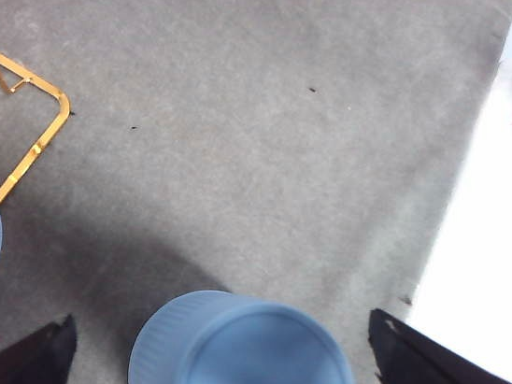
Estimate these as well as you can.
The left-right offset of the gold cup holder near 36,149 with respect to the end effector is 11.4 centimeters left.
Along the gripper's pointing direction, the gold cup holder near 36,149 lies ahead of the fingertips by 15.2 centimeters.
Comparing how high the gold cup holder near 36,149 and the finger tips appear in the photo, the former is higher.
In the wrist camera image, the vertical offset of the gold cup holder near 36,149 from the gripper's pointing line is 2.2 centimeters up.
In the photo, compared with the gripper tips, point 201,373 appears lower.
